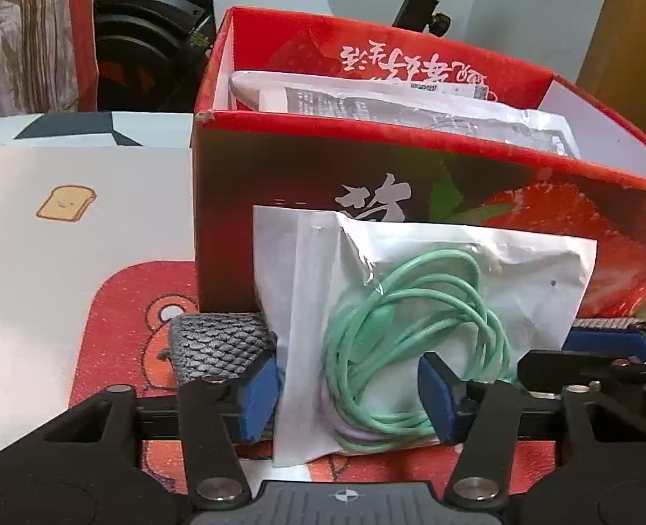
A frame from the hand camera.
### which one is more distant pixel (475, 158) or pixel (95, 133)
Looks like pixel (95, 133).

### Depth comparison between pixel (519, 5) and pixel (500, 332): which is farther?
Pixel (519, 5) is further.

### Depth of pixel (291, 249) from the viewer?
I'd estimate 0.146 m.

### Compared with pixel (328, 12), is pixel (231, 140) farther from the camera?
No

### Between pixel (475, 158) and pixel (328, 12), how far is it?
About 0.916 m.

